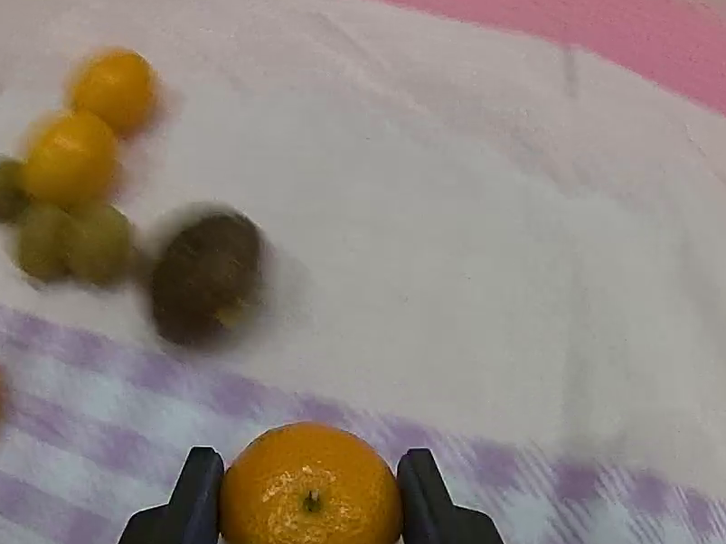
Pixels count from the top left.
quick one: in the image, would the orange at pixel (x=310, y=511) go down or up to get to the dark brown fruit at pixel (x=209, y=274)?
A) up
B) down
A
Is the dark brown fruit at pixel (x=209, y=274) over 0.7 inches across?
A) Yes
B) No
A
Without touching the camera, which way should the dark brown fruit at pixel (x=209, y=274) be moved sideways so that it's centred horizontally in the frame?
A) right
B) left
A
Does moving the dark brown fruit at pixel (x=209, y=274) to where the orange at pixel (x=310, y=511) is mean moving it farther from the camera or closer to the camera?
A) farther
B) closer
B
